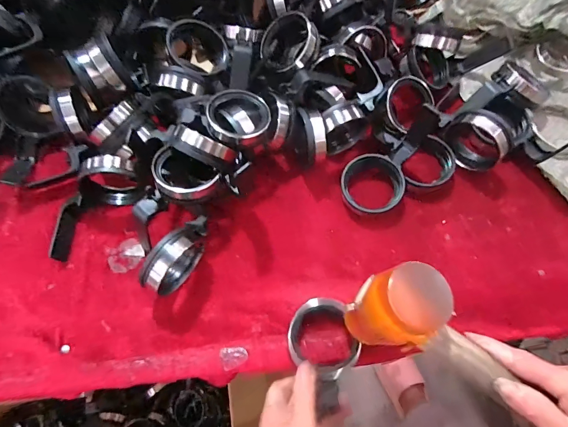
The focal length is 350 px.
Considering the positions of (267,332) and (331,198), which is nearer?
(267,332)

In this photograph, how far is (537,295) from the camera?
366 millimetres

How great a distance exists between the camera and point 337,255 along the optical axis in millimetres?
394

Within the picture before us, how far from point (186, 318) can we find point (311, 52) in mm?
334

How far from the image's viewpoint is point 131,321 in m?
0.375

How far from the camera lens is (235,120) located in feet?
1.261

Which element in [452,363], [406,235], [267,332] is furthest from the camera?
[406,235]

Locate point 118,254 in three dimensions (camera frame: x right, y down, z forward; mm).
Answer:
(-191, 47, 402)

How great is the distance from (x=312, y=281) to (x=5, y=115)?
1.384ft

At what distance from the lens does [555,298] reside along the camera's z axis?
0.363 m

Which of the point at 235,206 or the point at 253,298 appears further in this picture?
the point at 235,206

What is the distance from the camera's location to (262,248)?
1.310 ft

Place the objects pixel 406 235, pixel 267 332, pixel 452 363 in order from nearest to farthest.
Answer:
pixel 452 363, pixel 267 332, pixel 406 235

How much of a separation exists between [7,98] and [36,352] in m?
0.307

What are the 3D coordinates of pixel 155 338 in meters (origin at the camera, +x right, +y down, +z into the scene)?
(-0.136, 0.132, 0.368)

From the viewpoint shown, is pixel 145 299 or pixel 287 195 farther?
pixel 287 195

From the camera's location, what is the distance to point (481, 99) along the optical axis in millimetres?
422

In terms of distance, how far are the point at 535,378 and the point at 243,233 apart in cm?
29.6

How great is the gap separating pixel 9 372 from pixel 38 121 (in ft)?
0.999

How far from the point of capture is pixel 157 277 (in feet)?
1.089

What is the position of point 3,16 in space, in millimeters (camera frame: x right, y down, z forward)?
(-340, -239, 422)

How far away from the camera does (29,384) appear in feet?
1.132

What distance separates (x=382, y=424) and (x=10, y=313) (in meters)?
0.907
